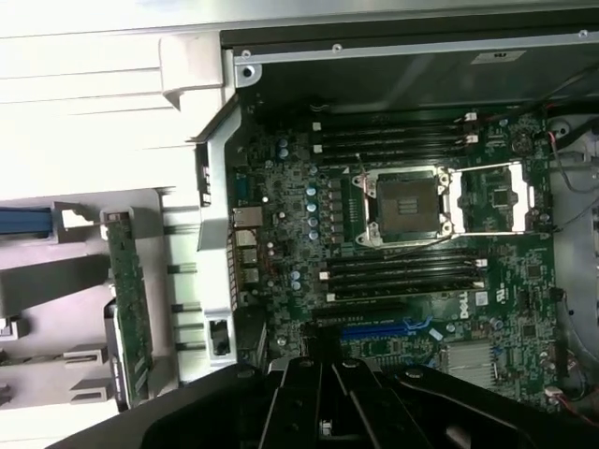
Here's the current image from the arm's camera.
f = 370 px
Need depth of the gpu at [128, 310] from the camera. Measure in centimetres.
30.6 centimetres
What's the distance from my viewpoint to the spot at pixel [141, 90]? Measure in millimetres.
366 millimetres
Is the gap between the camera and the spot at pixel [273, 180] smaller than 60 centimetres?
yes
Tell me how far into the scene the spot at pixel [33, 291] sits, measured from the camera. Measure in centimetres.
25.9 centimetres
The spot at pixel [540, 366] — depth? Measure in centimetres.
36.1 centimetres
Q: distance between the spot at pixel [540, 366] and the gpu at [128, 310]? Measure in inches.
15.4 inches
